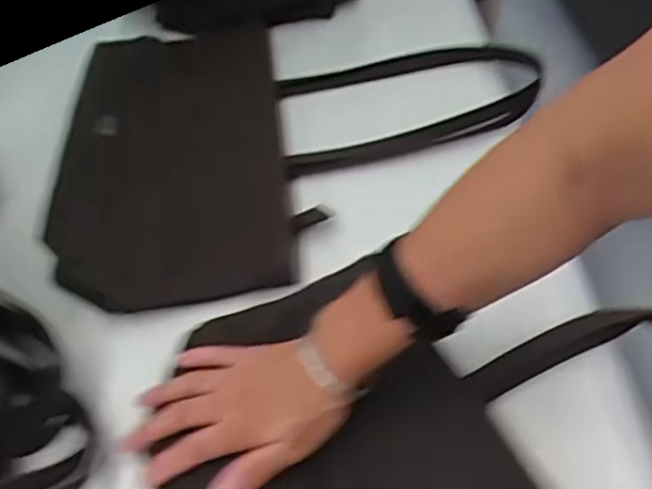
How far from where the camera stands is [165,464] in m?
0.403

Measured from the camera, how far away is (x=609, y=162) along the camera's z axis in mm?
270

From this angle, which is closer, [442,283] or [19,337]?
[442,283]

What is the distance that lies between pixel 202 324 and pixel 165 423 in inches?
3.36

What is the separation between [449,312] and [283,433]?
0.135 meters

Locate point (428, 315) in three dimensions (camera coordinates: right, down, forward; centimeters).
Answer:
(6.0, 4.2, 35.7)

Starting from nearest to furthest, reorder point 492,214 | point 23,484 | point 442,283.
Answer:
point 492,214, point 442,283, point 23,484

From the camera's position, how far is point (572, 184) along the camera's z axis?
277mm

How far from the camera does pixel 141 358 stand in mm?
470

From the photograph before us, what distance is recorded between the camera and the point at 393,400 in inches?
16.14

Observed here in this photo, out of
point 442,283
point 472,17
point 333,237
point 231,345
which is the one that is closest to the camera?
point 442,283

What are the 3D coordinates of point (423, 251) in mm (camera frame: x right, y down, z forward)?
(54, 4, 339)

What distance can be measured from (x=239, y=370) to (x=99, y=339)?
5.29 inches

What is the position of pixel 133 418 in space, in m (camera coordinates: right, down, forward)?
(-0.137, 0.123, 0.432)

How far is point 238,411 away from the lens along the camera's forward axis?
0.416 meters

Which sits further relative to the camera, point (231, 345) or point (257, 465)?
point (231, 345)

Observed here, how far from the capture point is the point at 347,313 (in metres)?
0.374

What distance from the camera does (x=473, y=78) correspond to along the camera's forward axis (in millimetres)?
695

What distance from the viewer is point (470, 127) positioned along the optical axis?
1.952ft

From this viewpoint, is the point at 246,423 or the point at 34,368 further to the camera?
the point at 34,368

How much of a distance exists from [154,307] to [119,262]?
0.047 meters

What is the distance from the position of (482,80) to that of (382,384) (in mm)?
421

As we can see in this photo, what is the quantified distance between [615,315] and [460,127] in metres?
0.232
